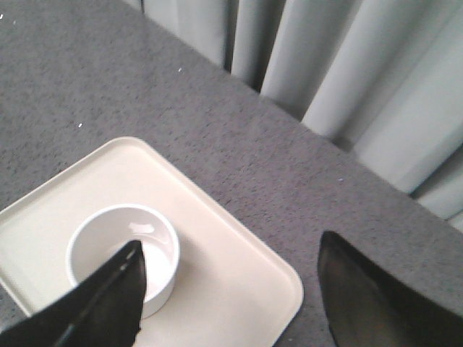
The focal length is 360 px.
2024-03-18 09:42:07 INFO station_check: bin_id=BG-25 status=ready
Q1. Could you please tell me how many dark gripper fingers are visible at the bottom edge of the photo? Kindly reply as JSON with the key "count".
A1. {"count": 2}

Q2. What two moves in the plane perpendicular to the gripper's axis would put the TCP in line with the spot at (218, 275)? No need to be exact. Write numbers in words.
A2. Left two centimetres / down eighteen centimetres

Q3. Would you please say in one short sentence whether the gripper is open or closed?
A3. The gripper is open.

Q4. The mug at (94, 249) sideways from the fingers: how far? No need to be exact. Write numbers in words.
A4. Left fourteen centimetres

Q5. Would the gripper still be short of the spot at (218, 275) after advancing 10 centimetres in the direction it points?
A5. Yep

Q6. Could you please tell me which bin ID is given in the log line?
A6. The bin ID is BG-25.

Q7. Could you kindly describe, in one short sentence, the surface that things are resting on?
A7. They are resting on a dark grey surface with light speckles.

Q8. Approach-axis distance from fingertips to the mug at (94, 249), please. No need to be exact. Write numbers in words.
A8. Twenty-two centimetres

